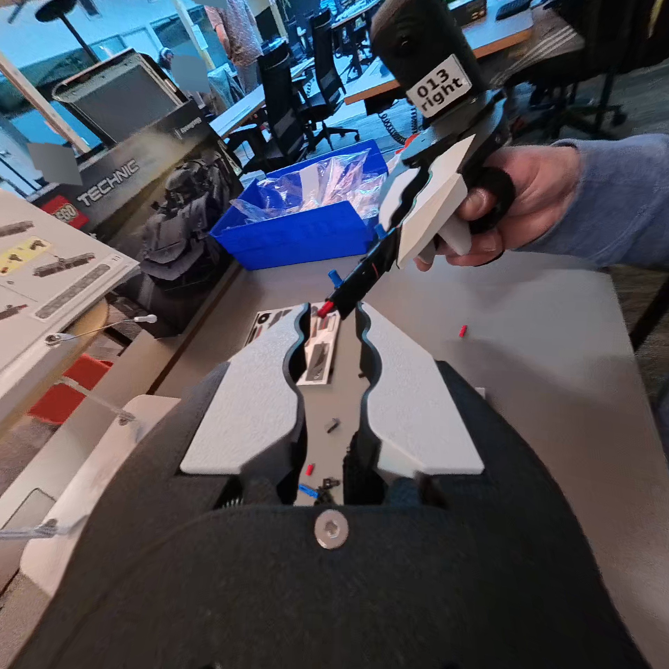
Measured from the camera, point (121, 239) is 0.44 m away.
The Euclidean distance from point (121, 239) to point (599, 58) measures 1.98 m.
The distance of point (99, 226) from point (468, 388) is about 0.53 m.
